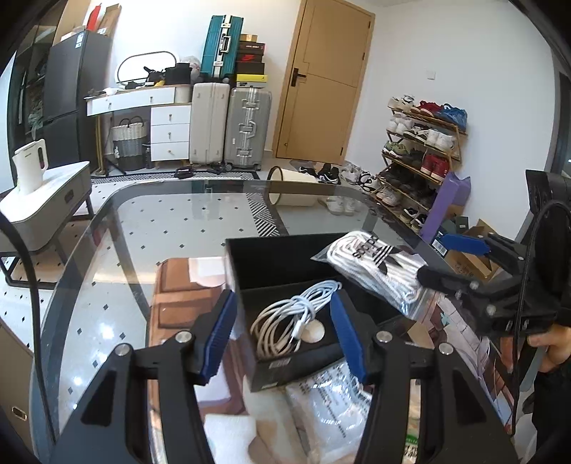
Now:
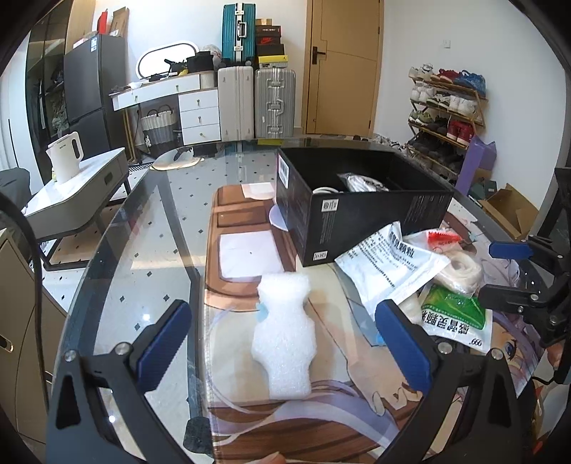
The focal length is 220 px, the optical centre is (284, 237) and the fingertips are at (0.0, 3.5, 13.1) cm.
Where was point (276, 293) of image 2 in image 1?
[221, 439]
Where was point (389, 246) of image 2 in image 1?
[347, 385]
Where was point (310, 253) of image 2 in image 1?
[258, 385]
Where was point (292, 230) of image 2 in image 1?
[241, 341]
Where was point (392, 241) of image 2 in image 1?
[351, 379]
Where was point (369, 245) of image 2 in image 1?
[326, 380]
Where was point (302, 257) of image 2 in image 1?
[249, 383]
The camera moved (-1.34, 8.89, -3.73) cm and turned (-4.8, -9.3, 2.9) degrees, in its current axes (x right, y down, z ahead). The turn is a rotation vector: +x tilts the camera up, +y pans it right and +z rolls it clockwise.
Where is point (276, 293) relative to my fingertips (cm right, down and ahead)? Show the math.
In image 1: (221, 439)
Lens distortion: too large to triangulate
Depth by eye ≈ 14.8 cm
Right of the camera = (x - centre x) · depth / focal length = (276 - 284) · 14.8 / 220 = -0.5 cm
Down from the camera = (y - centre y) · depth / focal length = (293 - 237) · 14.8 / 220 = 3.8 cm
Offset = (right, down, depth) - fingertips = (-0.5, 3.8, 14.8) - (0.0, 3.5, 13.1) = (-0.5, 0.3, 1.7) cm
Between the fingers? no
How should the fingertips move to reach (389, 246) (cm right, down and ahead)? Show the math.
In image 1: (347, 385)
Lens distortion: too large to triangulate
Depth by eye ≈ 16.7 cm
Right of the camera ≈ 8.7 cm
Down from the camera ≈ 0.8 cm
Offset = (right, down, depth) - fingertips = (8.7, 0.8, 16.7) - (0.0, 3.5, 13.1) = (8.7, -2.7, 3.6) cm
Between the fingers? no
